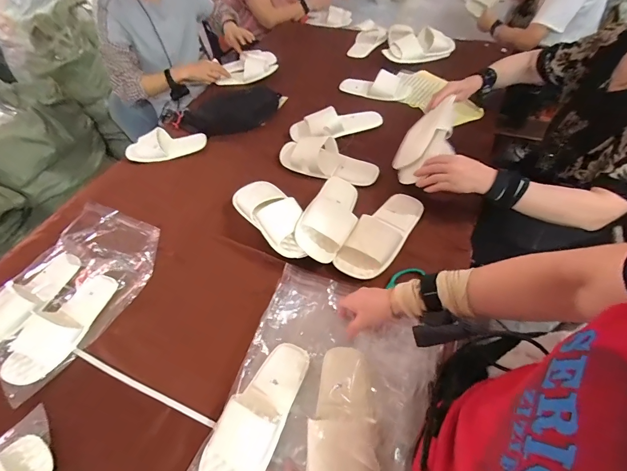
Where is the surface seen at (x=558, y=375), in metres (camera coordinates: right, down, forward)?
(0.182, 0.103, 0.242)

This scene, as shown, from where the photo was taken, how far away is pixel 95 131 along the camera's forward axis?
1.659 metres

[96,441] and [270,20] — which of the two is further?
[270,20]

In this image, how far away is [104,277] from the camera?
0.696 meters

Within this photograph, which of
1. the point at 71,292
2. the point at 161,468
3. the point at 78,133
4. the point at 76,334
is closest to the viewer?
the point at 161,468

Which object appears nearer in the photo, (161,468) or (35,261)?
(161,468)

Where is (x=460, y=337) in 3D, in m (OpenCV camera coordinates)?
(0.192, 0.133, 0.426)

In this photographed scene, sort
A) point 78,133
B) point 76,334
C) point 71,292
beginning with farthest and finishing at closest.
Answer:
point 78,133 > point 71,292 > point 76,334

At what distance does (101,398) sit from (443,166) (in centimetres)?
77.5

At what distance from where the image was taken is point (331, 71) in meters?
1.197

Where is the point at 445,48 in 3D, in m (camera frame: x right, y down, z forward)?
(0.482, -0.683, 1.195)

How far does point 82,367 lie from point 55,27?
7.934 ft

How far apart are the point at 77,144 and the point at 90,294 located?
1.228m

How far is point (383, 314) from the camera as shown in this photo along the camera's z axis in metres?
0.488

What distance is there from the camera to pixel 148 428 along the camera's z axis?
529 mm

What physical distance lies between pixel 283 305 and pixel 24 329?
0.479m

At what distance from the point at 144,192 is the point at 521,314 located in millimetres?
961

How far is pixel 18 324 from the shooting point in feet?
2.021

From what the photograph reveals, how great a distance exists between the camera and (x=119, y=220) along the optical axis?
78.4 cm

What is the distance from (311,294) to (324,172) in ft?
1.146

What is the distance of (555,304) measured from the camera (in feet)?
1.214

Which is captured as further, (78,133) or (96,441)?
(78,133)

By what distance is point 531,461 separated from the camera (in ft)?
0.725
